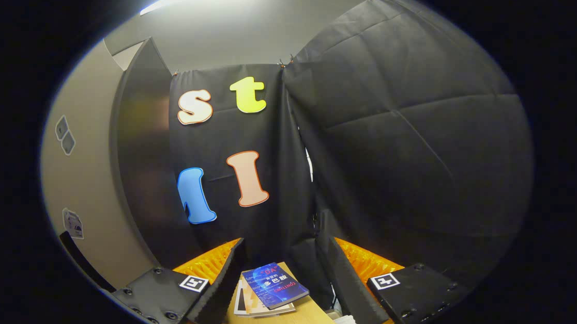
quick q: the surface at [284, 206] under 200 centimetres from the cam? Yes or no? Yes
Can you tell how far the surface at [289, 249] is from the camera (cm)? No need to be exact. About 86 centimetres
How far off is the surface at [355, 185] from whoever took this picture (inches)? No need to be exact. About 22 inches
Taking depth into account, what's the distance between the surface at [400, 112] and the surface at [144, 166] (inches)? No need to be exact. About 25 inches
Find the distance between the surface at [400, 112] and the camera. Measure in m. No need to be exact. About 0.35 metres
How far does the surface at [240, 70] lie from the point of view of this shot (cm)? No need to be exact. About 87 centimetres
